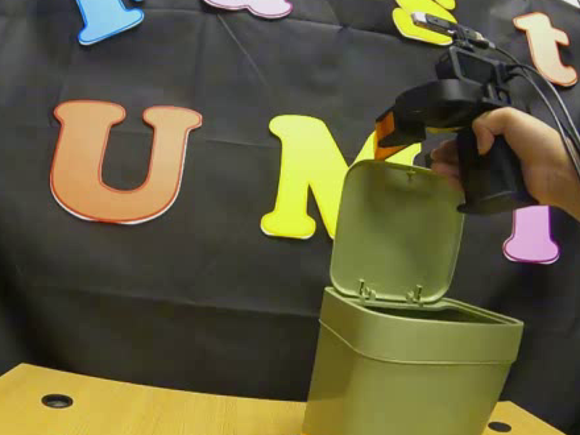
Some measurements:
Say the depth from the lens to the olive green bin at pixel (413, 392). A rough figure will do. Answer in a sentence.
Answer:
I'd estimate 13 inches.
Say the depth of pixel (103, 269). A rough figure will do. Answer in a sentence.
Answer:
I'd estimate 27 inches.
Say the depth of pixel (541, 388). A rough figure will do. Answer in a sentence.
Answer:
I'd estimate 32 inches.
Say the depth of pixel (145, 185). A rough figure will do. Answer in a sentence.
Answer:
I'd estimate 29 inches.
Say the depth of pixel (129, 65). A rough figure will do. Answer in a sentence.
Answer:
I'd estimate 30 inches.
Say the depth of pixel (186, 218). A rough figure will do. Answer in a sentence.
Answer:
I'd estimate 30 inches.
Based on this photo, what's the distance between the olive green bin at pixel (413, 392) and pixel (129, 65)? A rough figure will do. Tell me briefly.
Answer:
Approximately 31 inches.
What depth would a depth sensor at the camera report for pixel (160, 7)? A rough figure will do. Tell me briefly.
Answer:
31 inches or so.
